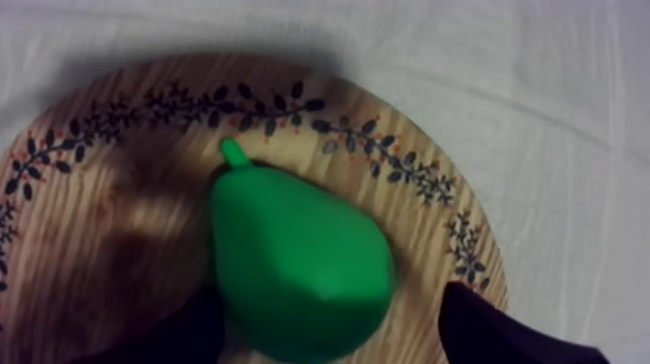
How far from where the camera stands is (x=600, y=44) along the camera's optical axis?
9.48 inches

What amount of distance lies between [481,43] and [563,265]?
171 millimetres

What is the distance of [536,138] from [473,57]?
0.070 m

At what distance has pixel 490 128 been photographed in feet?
0.675

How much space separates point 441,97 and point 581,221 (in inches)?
6.26

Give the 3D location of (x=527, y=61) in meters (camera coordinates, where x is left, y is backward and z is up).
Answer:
(-0.135, -0.213, 0.082)

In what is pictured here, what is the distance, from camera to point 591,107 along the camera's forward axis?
237mm

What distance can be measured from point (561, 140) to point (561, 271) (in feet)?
0.316

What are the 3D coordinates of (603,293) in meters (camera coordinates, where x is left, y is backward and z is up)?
(-0.246, -0.253, -0.096)

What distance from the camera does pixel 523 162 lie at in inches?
8.46

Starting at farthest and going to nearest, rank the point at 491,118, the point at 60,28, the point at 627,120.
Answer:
the point at 627,120
the point at 491,118
the point at 60,28

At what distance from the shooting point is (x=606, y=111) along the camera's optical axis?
9.61 inches

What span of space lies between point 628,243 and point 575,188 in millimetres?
113

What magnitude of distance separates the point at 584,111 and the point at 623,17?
0.474 ft

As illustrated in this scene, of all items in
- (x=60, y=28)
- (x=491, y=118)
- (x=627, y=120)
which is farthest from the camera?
(x=627, y=120)

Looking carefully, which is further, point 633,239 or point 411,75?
point 633,239

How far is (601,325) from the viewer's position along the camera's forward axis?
0.841ft

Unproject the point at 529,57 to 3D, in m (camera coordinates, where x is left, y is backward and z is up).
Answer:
(-0.138, -0.214, 0.086)

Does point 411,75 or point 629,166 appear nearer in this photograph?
point 411,75

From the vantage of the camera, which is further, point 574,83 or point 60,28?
point 574,83

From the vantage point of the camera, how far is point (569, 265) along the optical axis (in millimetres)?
235

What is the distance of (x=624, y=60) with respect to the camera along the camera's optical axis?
0.829 ft

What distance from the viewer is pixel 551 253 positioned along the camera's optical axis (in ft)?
0.745
